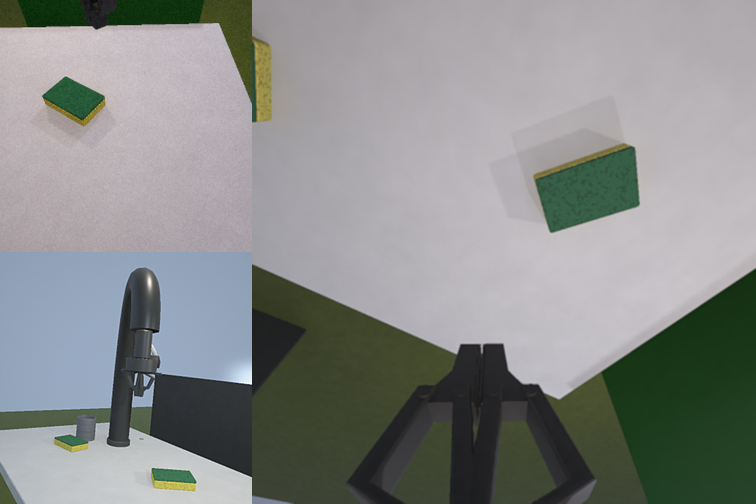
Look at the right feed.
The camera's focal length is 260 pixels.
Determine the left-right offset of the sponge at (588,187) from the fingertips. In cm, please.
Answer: 10.8 centimetres right.
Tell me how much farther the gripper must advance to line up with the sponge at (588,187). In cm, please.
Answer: Estimated 19.7 centimetres.
